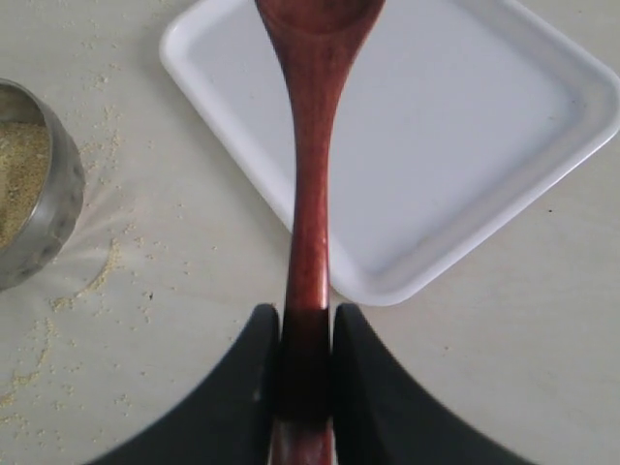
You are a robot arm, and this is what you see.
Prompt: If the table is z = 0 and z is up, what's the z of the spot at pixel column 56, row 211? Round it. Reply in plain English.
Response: Measured up from the table, the spot at pixel column 56, row 211 is at 5 centimeters.

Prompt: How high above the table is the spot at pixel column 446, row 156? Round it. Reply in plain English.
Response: The spot at pixel column 446, row 156 is 0 centimeters above the table.

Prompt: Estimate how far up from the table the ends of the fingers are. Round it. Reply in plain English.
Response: The tool tip's height over the table is 15 centimeters.

